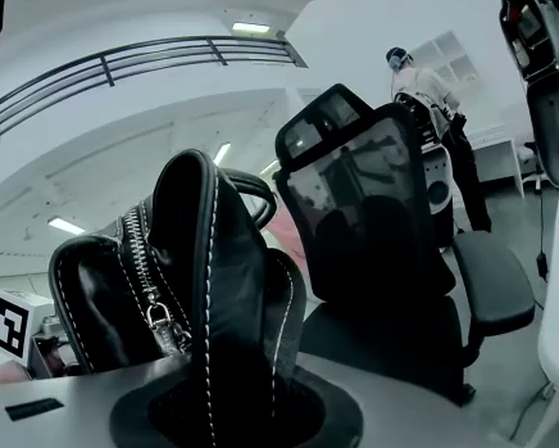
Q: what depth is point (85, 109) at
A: 3.8 ft
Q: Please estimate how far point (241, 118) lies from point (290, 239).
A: 8.1 ft
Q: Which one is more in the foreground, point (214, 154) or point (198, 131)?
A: point (198, 131)
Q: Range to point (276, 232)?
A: 5.4 ft
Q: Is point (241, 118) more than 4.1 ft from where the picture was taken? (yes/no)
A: yes
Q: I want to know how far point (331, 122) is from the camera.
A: 1.9 ft
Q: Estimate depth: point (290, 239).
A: 5.2 ft
